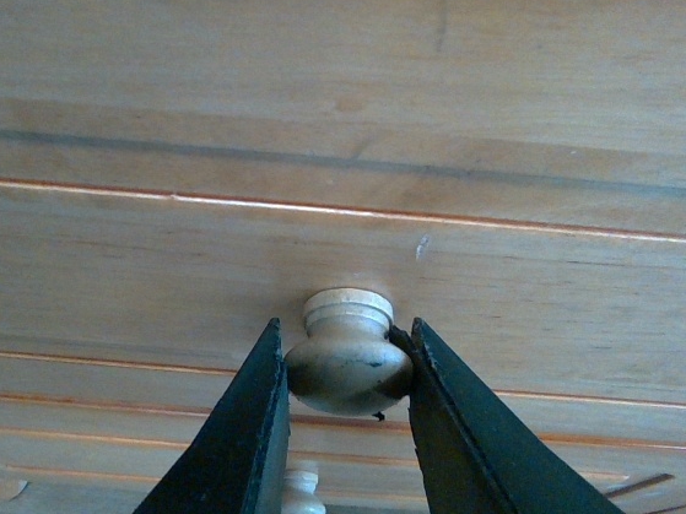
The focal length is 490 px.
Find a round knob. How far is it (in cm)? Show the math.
Position in the image: (346, 372)
Endpoints: (348, 288), (348, 414)
Size in the image = 414 - 288 = 126 px
Actual size ≈ 2.3 cm
Distance from the camera = focal length · actual size / size in the image = 490 · 2.3 / 126 = 8.9 cm
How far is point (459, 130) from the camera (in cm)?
6.4
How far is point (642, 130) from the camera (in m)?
0.063
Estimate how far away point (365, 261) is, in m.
0.087
